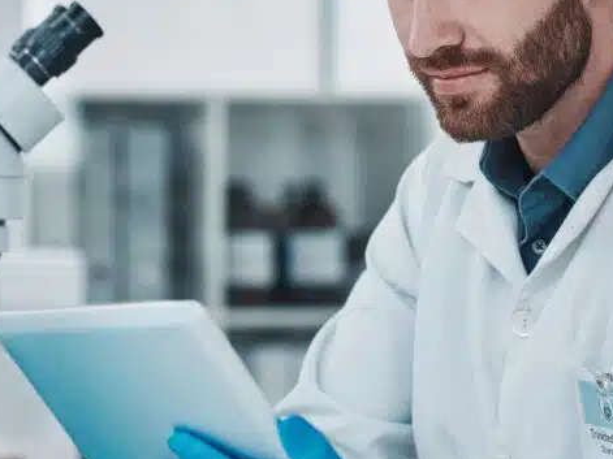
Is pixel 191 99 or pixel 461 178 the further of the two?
pixel 191 99

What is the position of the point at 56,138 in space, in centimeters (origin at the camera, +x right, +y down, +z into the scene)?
(-90, -33, 582)

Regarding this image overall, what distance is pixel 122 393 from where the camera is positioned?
3.63ft

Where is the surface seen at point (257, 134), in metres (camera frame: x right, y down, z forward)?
(-0.17, -0.33, 5.62)

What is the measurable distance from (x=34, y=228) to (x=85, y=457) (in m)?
4.71

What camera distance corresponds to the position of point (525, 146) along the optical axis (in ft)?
5.39

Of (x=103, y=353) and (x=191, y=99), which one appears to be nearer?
(x=103, y=353)

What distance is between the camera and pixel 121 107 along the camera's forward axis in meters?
5.55

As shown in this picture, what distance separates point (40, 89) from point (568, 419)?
55cm

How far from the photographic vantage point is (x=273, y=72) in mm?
6204

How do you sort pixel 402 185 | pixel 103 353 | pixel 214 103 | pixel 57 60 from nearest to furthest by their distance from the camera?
pixel 103 353, pixel 57 60, pixel 402 185, pixel 214 103

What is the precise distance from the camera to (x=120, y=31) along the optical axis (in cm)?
604

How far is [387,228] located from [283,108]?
3875mm

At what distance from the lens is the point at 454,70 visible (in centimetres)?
151

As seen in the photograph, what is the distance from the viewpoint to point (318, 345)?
1.65m

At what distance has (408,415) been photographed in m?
1.64

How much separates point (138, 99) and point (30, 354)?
4333mm

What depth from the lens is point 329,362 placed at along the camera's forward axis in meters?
1.64

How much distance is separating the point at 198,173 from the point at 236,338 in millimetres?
575

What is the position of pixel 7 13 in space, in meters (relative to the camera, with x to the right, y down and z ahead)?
(-1.11, -0.80, 6.03)

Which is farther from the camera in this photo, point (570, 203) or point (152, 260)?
point (152, 260)

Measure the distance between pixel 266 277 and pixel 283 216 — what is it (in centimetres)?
25

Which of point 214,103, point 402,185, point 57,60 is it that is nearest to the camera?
point 57,60
